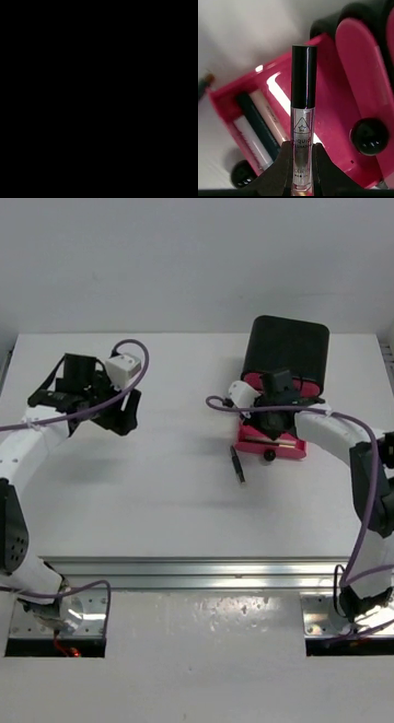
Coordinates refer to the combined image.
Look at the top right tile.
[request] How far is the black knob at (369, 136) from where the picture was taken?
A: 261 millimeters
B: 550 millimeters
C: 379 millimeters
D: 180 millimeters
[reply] D
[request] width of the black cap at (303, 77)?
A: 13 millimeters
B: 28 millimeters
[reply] A
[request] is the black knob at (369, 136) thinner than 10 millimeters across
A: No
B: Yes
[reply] A
